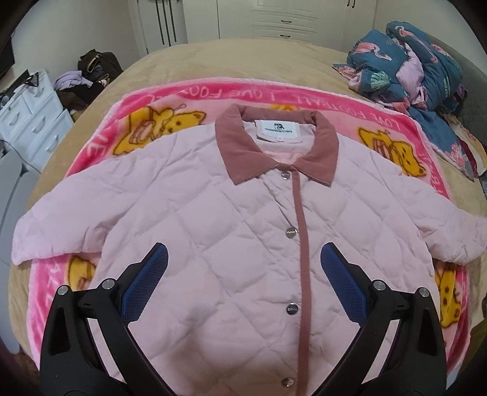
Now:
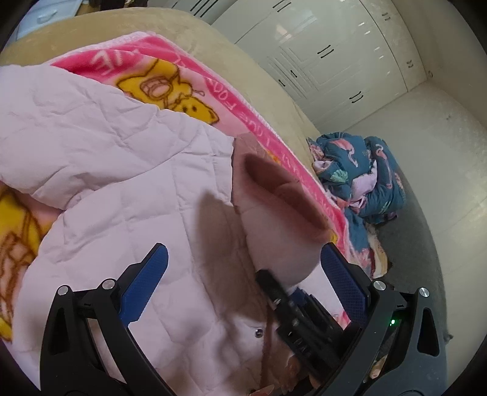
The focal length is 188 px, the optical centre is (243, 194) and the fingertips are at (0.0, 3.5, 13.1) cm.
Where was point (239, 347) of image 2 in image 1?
[262, 328]
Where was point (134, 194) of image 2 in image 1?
[132, 218]
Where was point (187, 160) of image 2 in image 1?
[171, 169]
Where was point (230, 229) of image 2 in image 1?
[233, 203]
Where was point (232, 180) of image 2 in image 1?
[223, 158]
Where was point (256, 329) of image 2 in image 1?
[287, 305]
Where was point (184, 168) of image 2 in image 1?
[170, 177]
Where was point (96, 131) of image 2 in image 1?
[102, 194]
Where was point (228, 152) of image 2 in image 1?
[209, 137]
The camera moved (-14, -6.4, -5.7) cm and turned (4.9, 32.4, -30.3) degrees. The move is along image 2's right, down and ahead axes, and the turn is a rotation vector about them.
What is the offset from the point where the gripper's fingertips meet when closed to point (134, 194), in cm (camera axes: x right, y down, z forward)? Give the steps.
In image 1: (132, 218)
Lens distortion: too large to triangulate
Estimated depth ≈ 17.3 cm
Right of the camera ≈ -11.4 cm
Down from the camera ≈ 0.0 cm
From the fingertips = (right, down, depth) − fingertips = (-11.4, 0.0, 17.3) − (0.0, 3.5, 13.1) = (-11.4, -3.5, 4.2) cm
Between the fingers? no
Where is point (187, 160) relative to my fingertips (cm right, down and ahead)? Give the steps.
In image 1: (171, 169)
Lens distortion: small
Without the rotation = (171, 169) rotated by (-4.9, -32.4, 30.3) degrees = (39, 92)
Parallax in x = 39 − 187 = -148 px
Pixels from centre = 39 − 243 = -204 px
Depth = (focal length × move right − pixels from centre × move ahead) ÷ parallax = (188 × (-14) − (-204) × (-5.7)) ÷ (-148) = (-2632 − 1162.8) ÷ (-148) = -3794.8 ÷ (-148) = 25.6 cm
Right of the camera ≈ -7.9 cm
Down from the camera ≈ -4.7 cm
From the fingertips = (right, down, depth) − fingertips = (-7.9, -4.7, 25.6) − (0.0, 3.5, 13.1) = (-7.9, -8.2, 12.5) cm
Between the fingers? no
